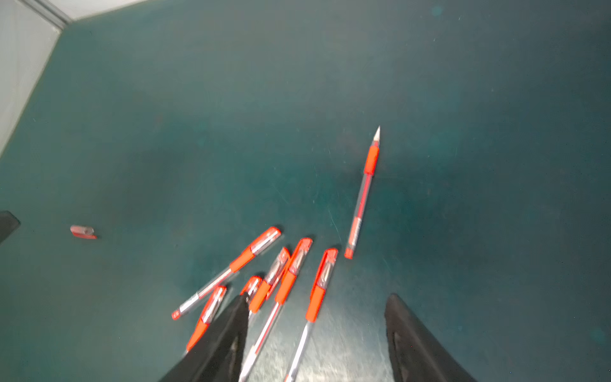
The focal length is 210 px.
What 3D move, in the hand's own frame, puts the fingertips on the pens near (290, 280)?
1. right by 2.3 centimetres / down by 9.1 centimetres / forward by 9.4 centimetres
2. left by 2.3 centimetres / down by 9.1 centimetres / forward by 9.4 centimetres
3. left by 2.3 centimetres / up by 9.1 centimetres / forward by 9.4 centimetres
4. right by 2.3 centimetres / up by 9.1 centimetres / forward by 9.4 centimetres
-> 2. left by 2.3 centimetres / down by 9.1 centimetres / forward by 9.4 centimetres
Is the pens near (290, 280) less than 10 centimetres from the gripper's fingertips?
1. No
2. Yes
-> 1. No
